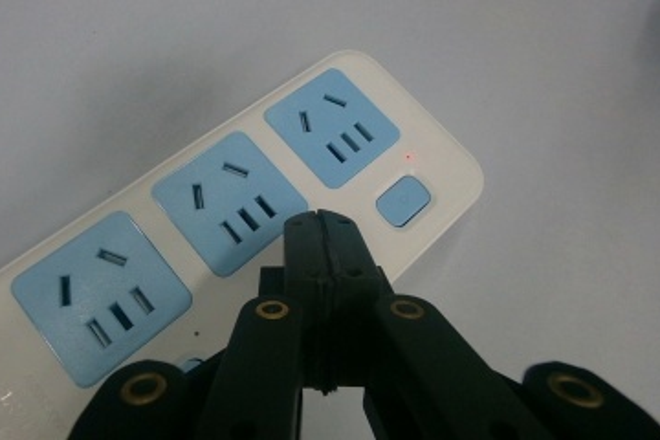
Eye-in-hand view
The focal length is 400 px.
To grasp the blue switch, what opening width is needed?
~1.1 centimetres.
